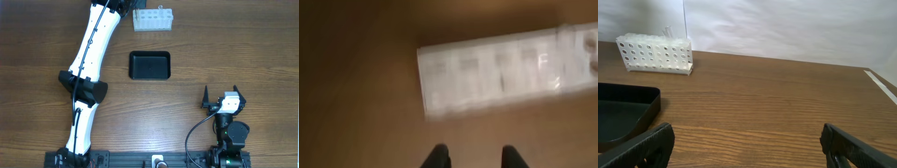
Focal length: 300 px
Could you estimate how far point <458, 76> is from the camera? In centimeters, please. Round it.

It's roughly 27 cm from the lens.

Of point <566, 161> and the rack at <514, 69>, which sits deeper in the scene?

Point <566, 161> is further.

what depth is point <381, 66> at
In centimeters, please. Round it.

I'd estimate 36 cm.

For this image, determine the depth of point <316, 109>. In centimeters, please. Round it.

Around 35 cm.

the depth at point <310, 139>? In centimeters, please. Round it.

It's 35 cm away.

What depth would a depth sensor at the camera report for point <578, 100>? In centimeters, please. Round it.

36 cm from the camera.

Estimate depth: point <410, 8>. In centimeters, please. Round it.

About 37 cm.

